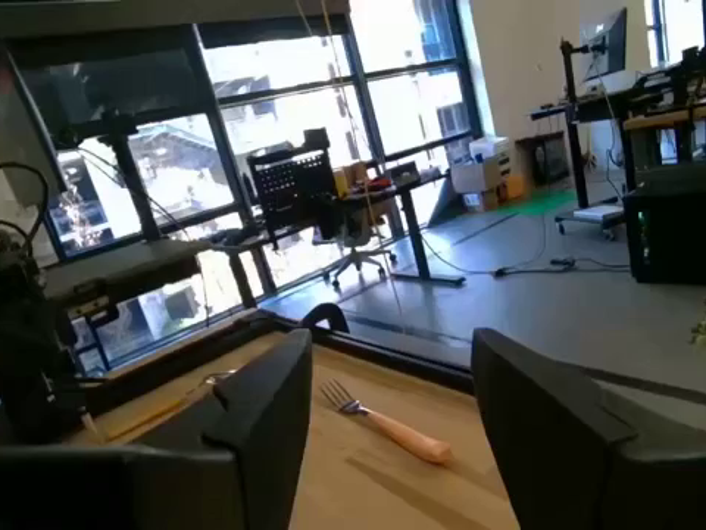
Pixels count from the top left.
how far left right up down to get on the light orange handle at 430,449
right: 52 millimetres; down: 230 millimetres

After going 400 millimetres forward, am I still short of the light orange handle at 430,449? Write 1 for yes and 0 for no.
0

